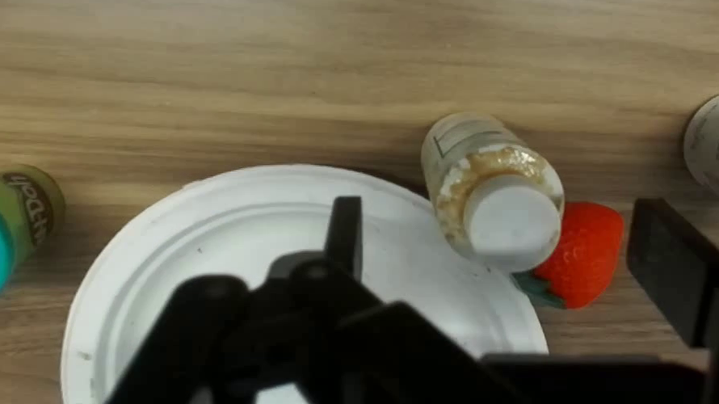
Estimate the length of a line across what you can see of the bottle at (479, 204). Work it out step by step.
Physical span ≈ 3.9 cm
Opposite edges: (448, 243), (527, 146)
Apparent span = sqrt((527 - 448)^2 + (243 - 146)^2) = 125 px
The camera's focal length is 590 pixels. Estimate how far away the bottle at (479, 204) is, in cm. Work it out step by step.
Depth = focal length * physical span / apparent span = 590 * 3.9 / 125 = 18.4 cm
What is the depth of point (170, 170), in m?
0.264
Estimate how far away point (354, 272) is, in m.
0.133
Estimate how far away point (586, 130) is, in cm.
26.2
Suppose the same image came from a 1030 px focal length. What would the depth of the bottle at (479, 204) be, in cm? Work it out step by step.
Depth = focal length * physical span / apparent span = 1030 * 3.9 / 125 = 32.1 cm
